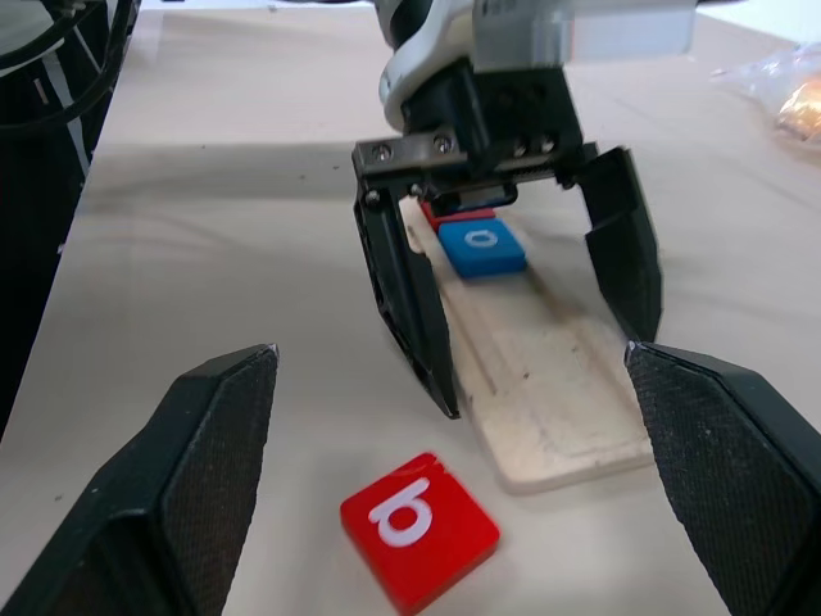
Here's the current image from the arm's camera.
Question: At what distance from the camera does the red block at (420, 531) appear in cm? Digits only.
Answer: 12.6

Question: Can you estimate how wide the blue tile actually is in cm? Digits only.
Answer: 3.2

Question: I'm trying to tell which is farther from the camera, the blue tile or the pale wooden tray.
Answer: blue tile

